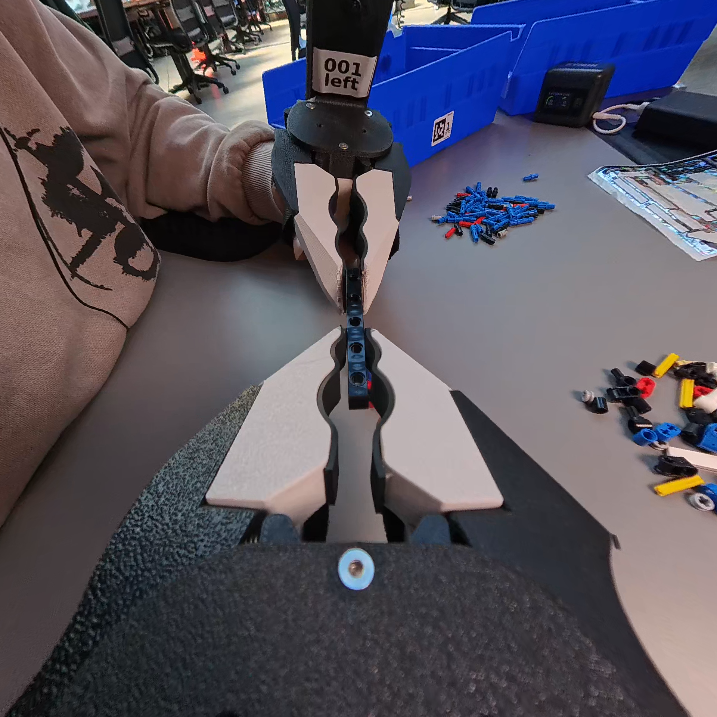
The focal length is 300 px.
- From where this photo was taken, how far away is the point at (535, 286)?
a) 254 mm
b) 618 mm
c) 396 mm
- a)
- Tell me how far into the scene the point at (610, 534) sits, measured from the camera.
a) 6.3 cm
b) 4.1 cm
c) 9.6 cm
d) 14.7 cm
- d)
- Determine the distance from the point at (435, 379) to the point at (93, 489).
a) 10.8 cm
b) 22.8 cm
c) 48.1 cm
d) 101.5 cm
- b)
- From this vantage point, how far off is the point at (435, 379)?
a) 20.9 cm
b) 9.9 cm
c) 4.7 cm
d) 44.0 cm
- b)
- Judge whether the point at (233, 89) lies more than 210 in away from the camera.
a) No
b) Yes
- a)
